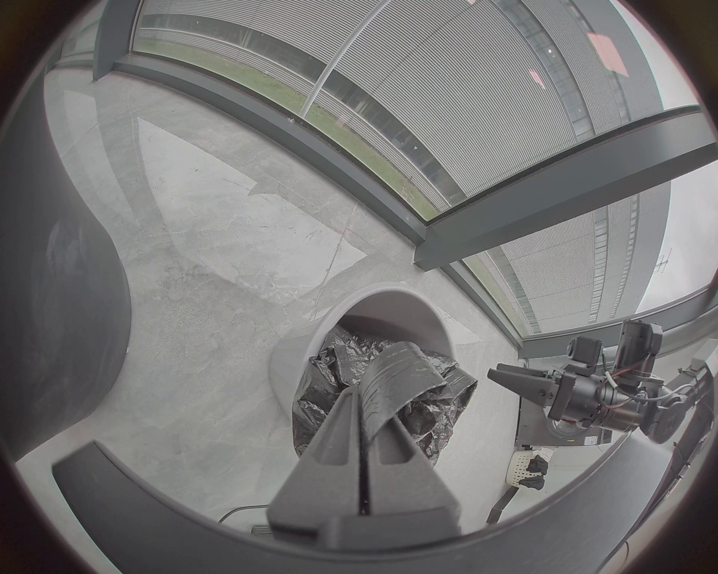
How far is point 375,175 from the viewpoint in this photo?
0.554m

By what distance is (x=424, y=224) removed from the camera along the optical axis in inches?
26.29

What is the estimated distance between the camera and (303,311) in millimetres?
383

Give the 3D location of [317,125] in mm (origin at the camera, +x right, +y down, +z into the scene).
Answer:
(-120, -465, 445)

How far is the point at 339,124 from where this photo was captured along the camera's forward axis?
43.4 cm

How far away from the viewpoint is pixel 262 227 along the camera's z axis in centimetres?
36.9

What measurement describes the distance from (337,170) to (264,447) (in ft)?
2.181

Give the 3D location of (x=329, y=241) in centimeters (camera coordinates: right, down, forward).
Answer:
(-7.3, -11.3, 46.2)

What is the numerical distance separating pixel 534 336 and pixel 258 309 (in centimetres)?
188.0

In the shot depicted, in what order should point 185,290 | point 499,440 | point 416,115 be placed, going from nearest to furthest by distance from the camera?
point 185,290 < point 416,115 < point 499,440

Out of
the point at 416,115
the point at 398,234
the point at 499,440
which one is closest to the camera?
the point at 416,115

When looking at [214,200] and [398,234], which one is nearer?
[214,200]

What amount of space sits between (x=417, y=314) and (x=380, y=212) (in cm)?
43.0

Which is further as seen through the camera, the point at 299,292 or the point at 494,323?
the point at 494,323

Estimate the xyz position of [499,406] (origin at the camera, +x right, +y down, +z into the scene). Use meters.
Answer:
(0.854, 0.722, 0.911)

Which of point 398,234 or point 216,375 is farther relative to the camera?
point 398,234

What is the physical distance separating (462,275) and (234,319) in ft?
2.634

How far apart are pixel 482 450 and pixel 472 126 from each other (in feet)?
4.450

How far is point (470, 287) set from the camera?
0.796 metres

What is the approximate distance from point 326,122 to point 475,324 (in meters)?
1.008

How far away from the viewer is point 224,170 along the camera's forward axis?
336mm

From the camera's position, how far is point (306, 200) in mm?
449

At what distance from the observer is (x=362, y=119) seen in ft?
1.347
